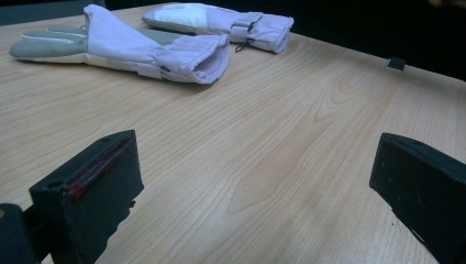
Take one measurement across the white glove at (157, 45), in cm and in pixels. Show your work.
Real size ≈ 23.1 cm
Edges: (48, 30), (228, 56)
Apparent size = √((228 - 48)² + (56 - 30)²) = 182 px
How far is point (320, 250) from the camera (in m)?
0.130
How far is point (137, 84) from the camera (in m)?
0.257
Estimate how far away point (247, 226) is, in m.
0.138
